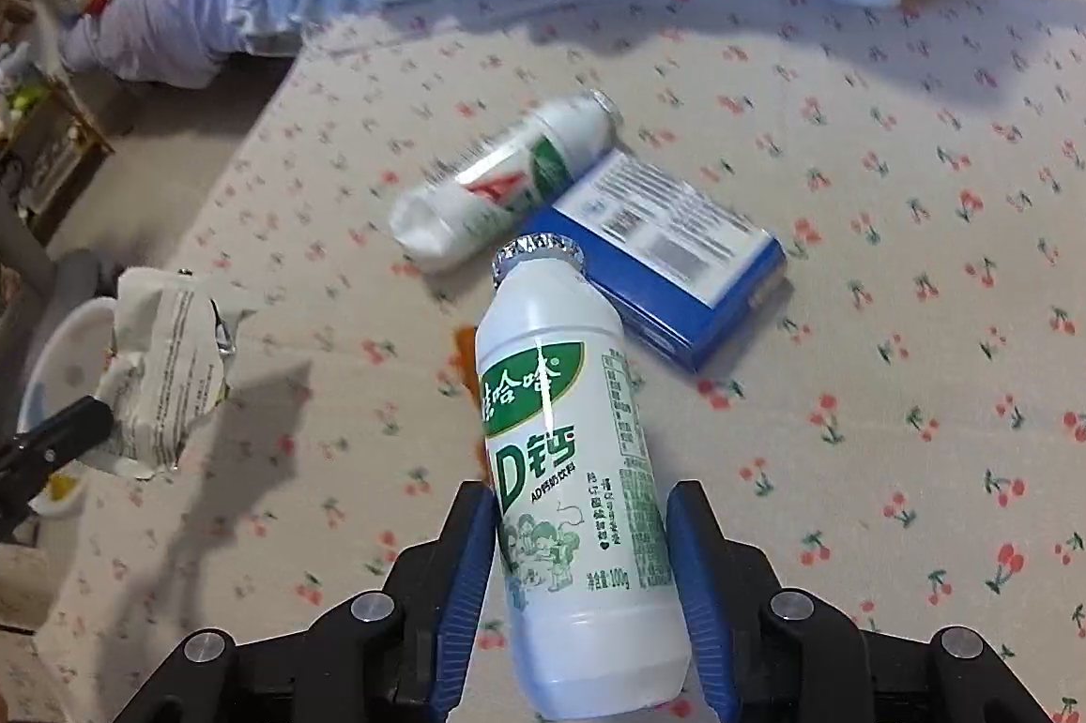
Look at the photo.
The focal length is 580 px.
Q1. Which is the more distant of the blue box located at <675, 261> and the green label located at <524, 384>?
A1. The blue box

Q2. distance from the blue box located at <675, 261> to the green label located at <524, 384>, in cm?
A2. 10.8 cm

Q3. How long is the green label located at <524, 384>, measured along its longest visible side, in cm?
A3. 2.6 cm

